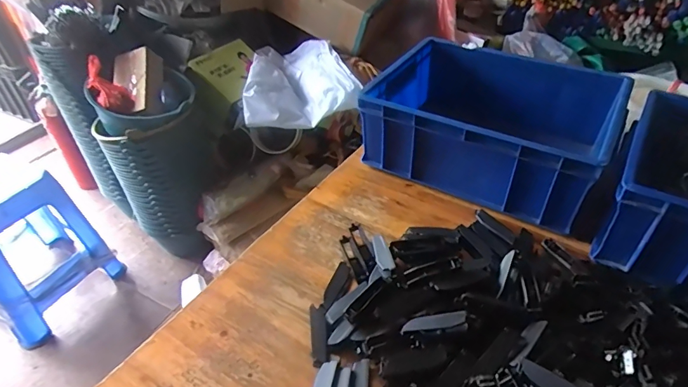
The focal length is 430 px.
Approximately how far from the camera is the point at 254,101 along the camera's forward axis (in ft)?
4.677

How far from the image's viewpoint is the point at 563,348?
1.379ft

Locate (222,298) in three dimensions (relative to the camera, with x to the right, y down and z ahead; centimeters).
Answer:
(-14.4, 12.4, 51.6)

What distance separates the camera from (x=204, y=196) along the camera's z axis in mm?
1353

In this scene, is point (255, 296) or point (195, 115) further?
point (195, 115)

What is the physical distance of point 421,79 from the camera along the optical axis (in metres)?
0.799

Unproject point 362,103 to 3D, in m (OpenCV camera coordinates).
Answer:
(0.027, -0.132, 0.641)

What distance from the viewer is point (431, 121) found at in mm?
591

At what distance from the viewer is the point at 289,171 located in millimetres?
1495

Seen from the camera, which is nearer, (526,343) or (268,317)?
(526,343)

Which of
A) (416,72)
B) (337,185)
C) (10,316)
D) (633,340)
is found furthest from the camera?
(10,316)

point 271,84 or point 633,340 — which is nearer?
point 633,340

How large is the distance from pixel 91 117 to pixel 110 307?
58.5 cm

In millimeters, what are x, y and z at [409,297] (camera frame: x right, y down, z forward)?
(72, 115, 478)

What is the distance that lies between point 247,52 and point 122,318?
0.962 meters

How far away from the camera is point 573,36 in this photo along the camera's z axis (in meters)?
1.692

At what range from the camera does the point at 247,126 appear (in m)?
1.422

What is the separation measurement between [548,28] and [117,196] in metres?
1.757

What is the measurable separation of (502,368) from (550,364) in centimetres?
4.6

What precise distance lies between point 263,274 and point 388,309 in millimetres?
173

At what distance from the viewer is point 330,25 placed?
1.567 metres

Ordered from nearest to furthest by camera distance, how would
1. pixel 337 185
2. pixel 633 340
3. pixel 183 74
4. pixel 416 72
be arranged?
pixel 633 340
pixel 337 185
pixel 416 72
pixel 183 74

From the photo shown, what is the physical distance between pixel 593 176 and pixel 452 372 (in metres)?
0.286
